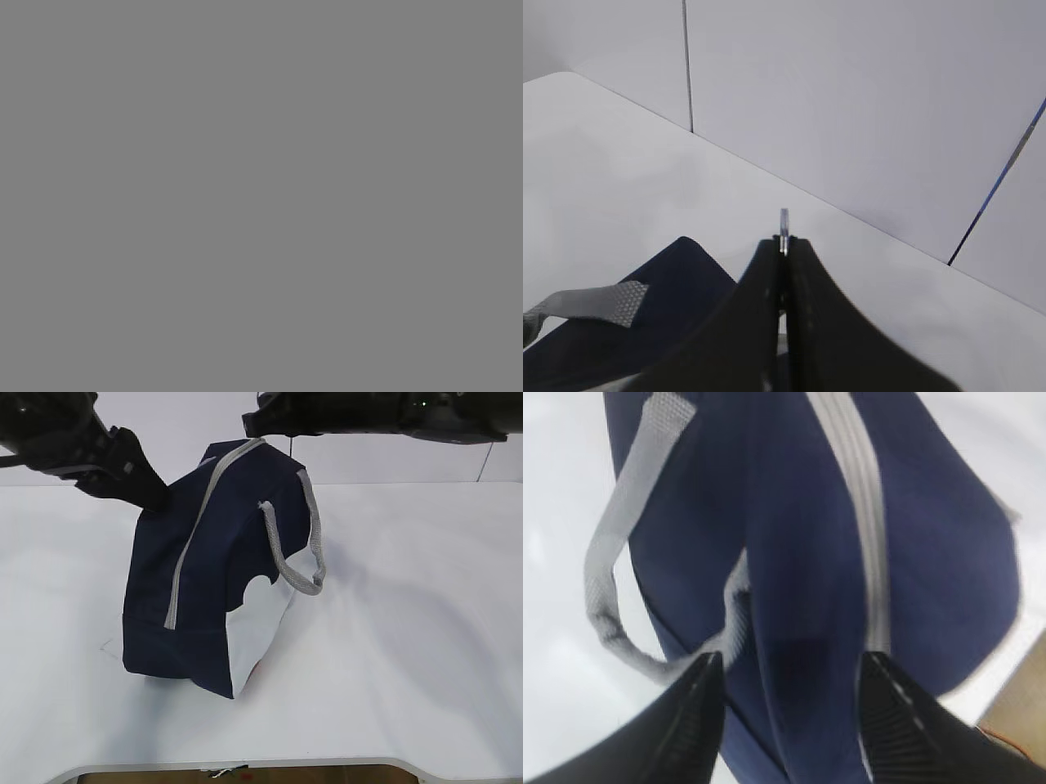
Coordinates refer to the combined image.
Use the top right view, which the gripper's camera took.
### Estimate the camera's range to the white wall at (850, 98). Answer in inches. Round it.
16 in.

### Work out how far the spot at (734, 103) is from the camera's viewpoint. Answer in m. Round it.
0.52 m.

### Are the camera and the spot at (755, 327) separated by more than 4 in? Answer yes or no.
No.

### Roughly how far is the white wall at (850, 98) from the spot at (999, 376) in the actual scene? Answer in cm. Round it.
29 cm.

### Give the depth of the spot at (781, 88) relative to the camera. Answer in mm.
460 mm.

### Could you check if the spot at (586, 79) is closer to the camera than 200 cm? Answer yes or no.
Yes.

